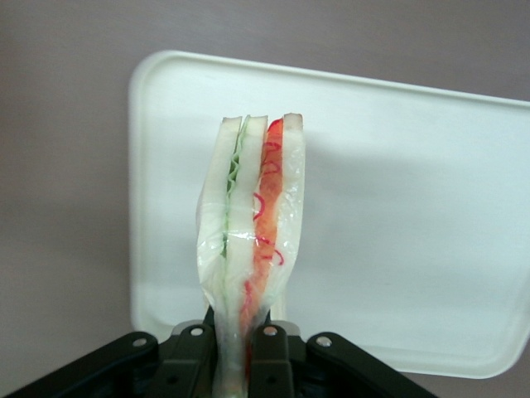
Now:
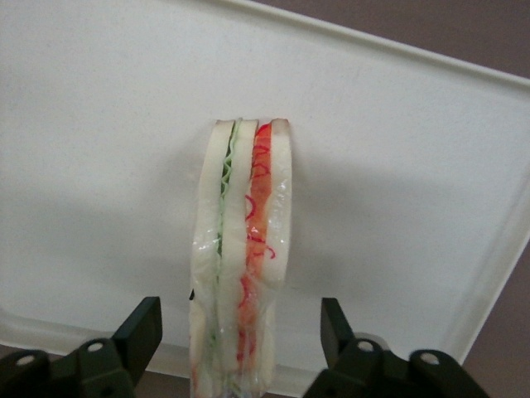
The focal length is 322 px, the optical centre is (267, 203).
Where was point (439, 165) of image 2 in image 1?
[501, 178]
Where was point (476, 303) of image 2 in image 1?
out of view
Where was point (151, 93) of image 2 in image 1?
hidden
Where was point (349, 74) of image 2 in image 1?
[428, 117]
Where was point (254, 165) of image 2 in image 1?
moved
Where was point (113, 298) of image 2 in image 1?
hidden
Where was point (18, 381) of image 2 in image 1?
on the gripper
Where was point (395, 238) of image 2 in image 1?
[468, 237]
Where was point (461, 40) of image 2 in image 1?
[516, 82]
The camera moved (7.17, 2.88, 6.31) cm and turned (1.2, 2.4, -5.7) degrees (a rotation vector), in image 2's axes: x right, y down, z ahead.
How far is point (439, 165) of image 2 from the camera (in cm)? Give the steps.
Same point in image 1: (501, 178)
Lens distortion: small
Without the rotation = (501, 178) rotated by (-1.2, -2.4, 5.7) degrees = (482, 207)
Disparity in x = 482 - 439 = 43 px
Pixels from centre = 482 - 267 = 215 px
Depth = (focal length * move right - pixels from centre * move ahead) / disparity = (322 * 7.17 - 215 * 6.31) / 43 = (2308.74 - 1356.65) / 43 = 952.09 / 43 = 22.1 cm
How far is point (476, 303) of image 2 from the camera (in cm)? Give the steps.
Same point in image 1: out of view, so can't triangulate
Depth by eye ≈ 24.4 cm
